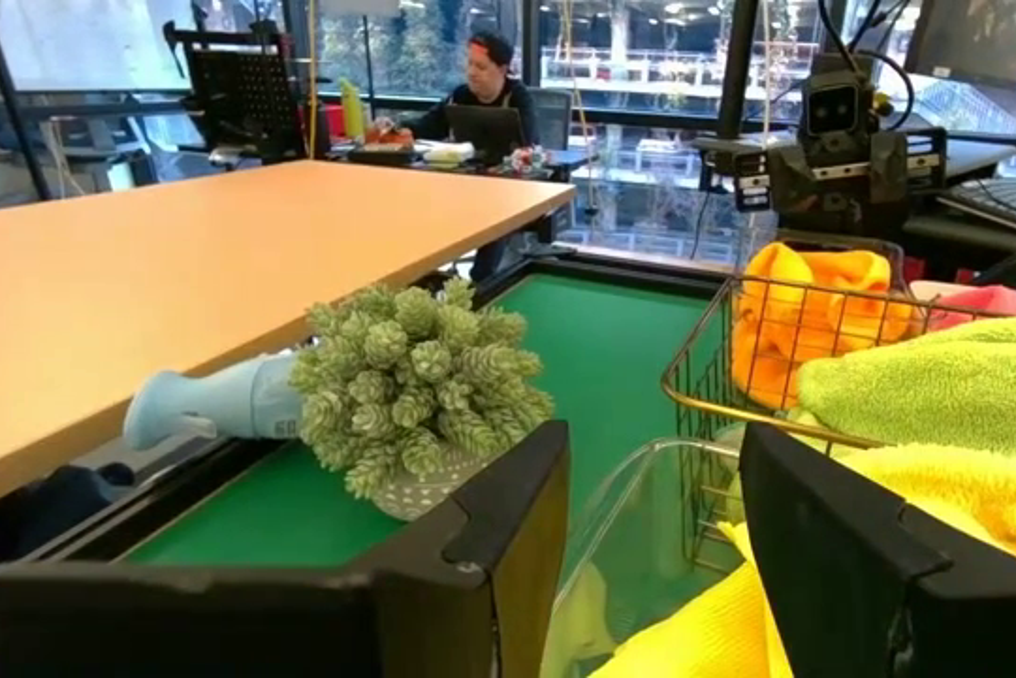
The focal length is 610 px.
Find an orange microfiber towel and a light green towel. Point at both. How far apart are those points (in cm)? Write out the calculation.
Orange microfiber towel: pixel (793, 317), depth ≈ 52.0 cm
Light green towel: pixel (992, 387), depth ≈ 27.7 cm
Gap across the image ≈ 4.4 cm
Depth gap = 52.0 − 27.7 = 24.3 cm
Straight-line distance = √(gap across the image² + depth gap²) = √(4.4² + 24.3²) = 24.7 cm
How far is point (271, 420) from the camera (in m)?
0.413
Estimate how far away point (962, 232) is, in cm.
95.0
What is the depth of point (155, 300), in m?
0.635
